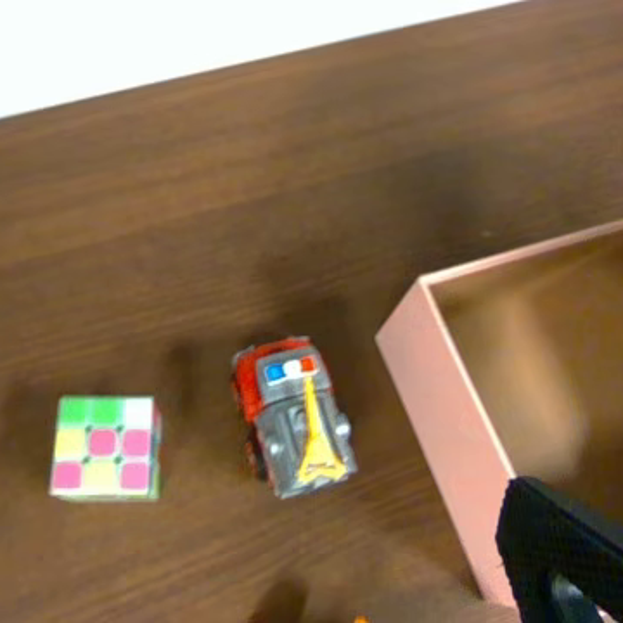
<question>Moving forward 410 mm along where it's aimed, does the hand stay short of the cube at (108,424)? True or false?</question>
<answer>false</answer>
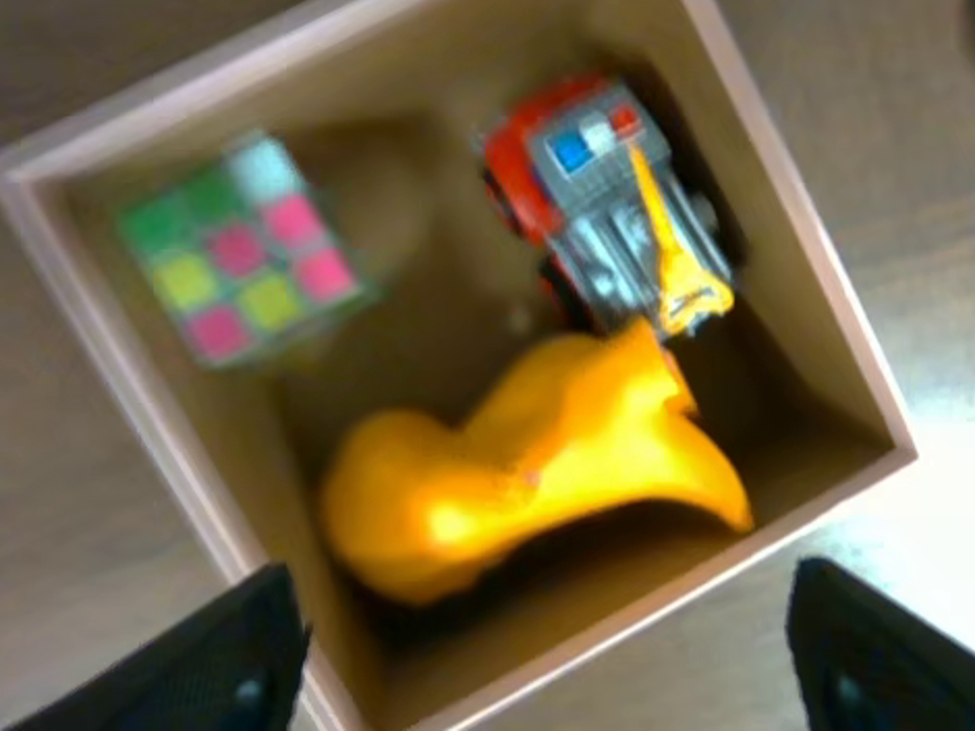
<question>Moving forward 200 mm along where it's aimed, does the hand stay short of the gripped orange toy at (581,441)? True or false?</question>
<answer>false</answer>
